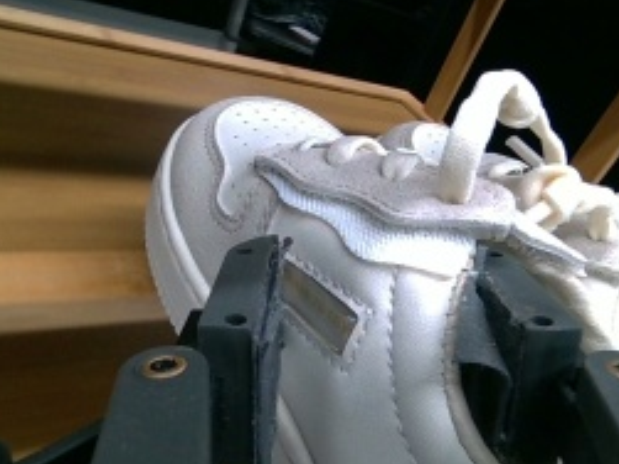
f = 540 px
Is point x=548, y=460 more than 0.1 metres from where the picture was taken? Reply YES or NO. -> NO.
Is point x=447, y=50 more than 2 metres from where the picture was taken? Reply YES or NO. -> NO.
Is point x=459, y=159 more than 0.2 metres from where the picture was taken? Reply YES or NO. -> NO.
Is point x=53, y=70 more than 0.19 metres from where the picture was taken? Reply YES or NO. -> YES.
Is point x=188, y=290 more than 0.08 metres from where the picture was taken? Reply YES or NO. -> YES.
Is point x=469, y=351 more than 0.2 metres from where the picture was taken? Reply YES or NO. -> NO.
